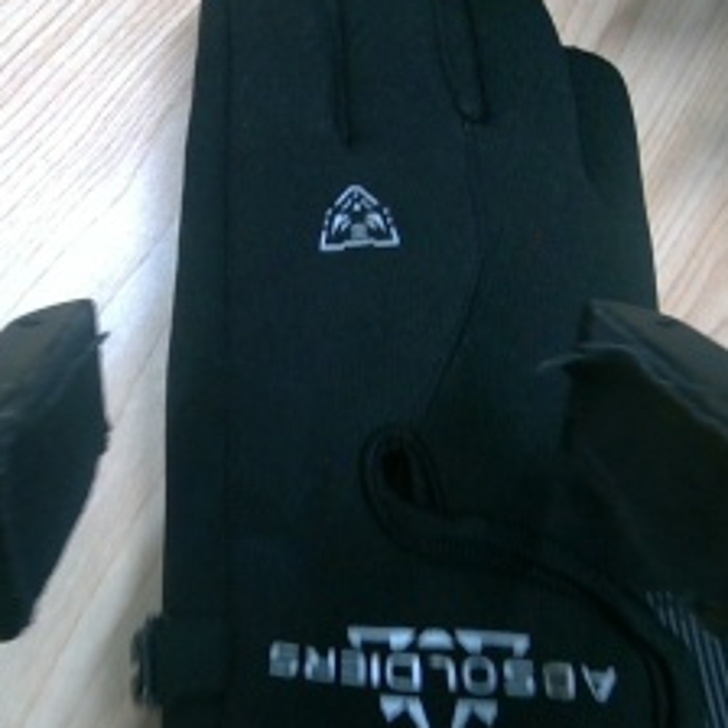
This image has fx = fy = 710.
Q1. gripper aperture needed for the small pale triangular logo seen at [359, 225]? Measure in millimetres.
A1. 12mm.

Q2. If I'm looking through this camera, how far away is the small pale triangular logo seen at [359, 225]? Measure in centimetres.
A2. 13.1cm.

